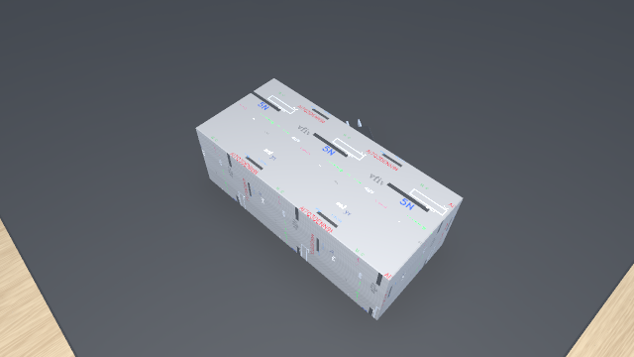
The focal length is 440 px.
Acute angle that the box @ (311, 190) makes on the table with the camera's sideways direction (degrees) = 43
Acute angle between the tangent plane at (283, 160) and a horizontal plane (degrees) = 0
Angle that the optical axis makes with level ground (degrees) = 51
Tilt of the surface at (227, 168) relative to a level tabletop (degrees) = 90
